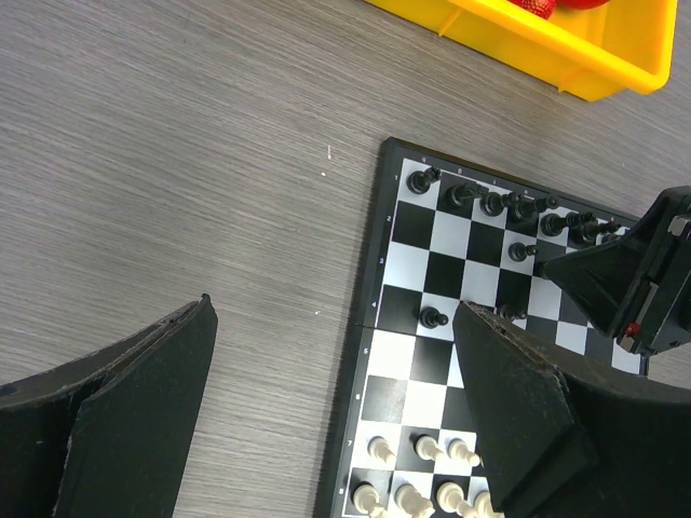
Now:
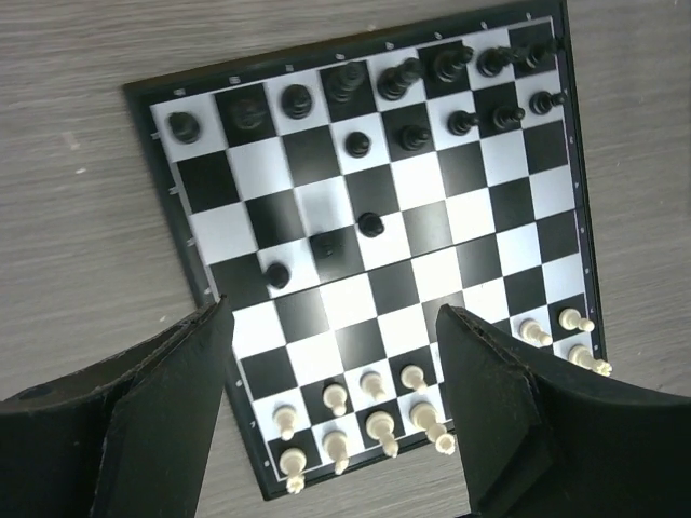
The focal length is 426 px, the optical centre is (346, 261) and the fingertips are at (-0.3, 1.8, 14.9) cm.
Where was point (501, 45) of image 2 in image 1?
[619, 235]
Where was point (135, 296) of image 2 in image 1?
[306, 283]
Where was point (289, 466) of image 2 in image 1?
[366, 503]
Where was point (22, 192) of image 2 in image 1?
[276, 166]
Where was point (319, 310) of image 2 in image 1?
[445, 362]
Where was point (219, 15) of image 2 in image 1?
[457, 131]
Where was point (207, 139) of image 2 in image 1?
[427, 197]
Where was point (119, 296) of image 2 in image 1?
[294, 276]
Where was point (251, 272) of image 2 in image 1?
[409, 306]
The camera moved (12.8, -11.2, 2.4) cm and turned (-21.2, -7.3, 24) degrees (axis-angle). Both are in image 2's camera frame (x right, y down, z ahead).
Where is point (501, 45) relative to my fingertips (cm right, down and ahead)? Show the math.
Same point in image 1: (619, 235)
Lens distortion: small
Corrected for the turn = (619, 235) rotated by (21.2, 7.3, -24) degrees = (674, -103)
Shift in x = 674 − 501 = 173 px
Pixels from centre = 674 − 346 = 328 px
Depth = (focal length × move right − pixels from centre × move ahead) ÷ shift = (426 × 12.8 − 328 × 2.4) ÷ 173 = (5452.8 − 787.2) ÷ 173 = 4665.6 ÷ 173 = 27.0 cm
Right of the camera ≈ 9.9 cm
Down from the camera ≈ -13.9 cm
Offset = (right, down, depth) − fingertips = (9.9, -13.9, 27.0) − (-0.3, 1.8, 14.9) = (10.2, -15.7, 12.1) cm
Between the fingers? no
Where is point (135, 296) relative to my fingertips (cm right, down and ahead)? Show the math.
Same point in image 1: (306, 283)
Lens distortion: small
Corrected for the turn = (306, 283) rotated by (21.2, 7.3, -24) degrees = (338, 129)
Shift in x = 338 − 135 = 203 px
Pixels from centre = 338 − 346 = -8 px
Depth = (focal length × move right − pixels from centre × move ahead) ÷ shift = (426 × 12.8 − (-8) × 2.4) ÷ 203 = (5452.8 − (-19.2)) ÷ 203 = 5472 ÷ 203 = 27.0 cm
Right of the camera ≈ -13.6 cm
Down from the camera ≈ 2.2 cm
Offset = (right, down, depth) − fingertips = (-13.6, 2.2, 27.0) − (-0.3, 1.8, 14.9) = (-13.3, 0.4, 12.1) cm
Between the fingers? no
